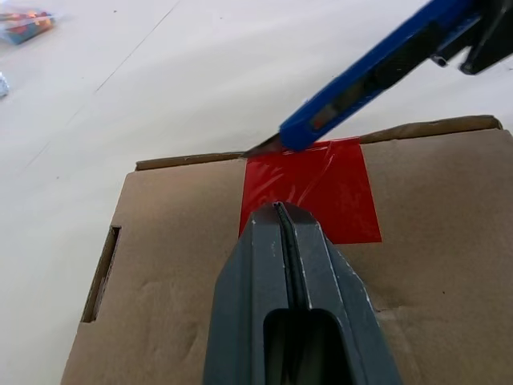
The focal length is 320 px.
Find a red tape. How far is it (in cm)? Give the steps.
Pixel: (311, 189)
Edges: (243, 196), (370, 190)
Span in the image = √((370 − 243)² + (196 − 190)²) = 127 px
Real span ≈ 4.3 cm
Depth = focal length × real span / span in the image = 320 × 4.3 / 127 = 10.8 cm
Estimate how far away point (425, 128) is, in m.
0.116
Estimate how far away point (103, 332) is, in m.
0.092
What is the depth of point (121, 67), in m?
0.304
